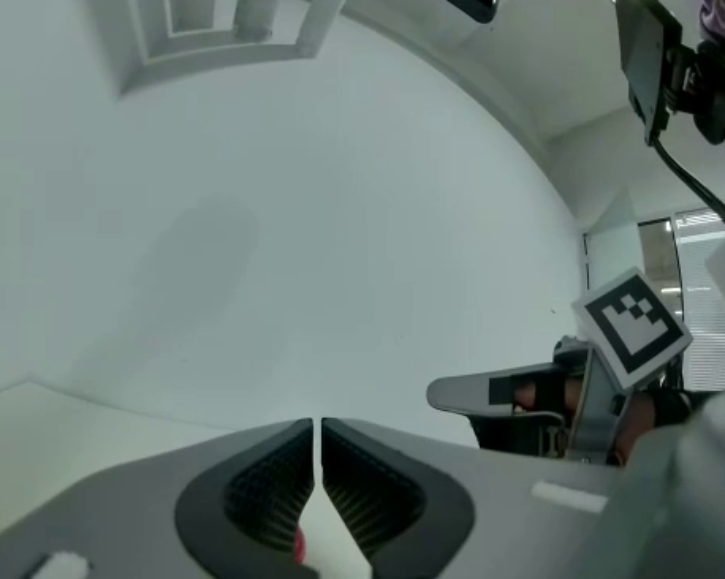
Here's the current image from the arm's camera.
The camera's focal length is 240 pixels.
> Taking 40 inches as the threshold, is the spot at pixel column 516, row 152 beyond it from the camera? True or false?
true
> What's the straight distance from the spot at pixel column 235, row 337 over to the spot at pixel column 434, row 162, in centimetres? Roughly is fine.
97 centimetres or so.
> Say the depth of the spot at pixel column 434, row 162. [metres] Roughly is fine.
Roughly 0.92 metres from the viewpoint.
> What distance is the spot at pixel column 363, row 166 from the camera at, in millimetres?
It's 742 millimetres away.
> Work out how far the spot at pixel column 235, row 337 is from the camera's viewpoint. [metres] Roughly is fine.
Around 0.51 metres.
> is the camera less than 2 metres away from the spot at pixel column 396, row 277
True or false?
true
